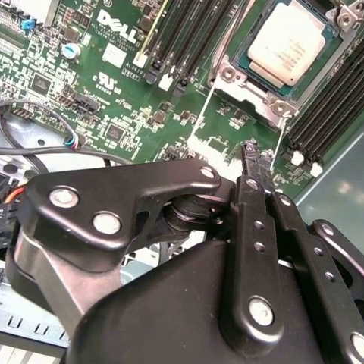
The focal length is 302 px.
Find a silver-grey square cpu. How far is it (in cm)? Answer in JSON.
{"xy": [290, 42], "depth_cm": 19.8}
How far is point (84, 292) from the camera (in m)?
0.06
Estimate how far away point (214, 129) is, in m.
0.24
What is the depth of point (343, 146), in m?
0.25
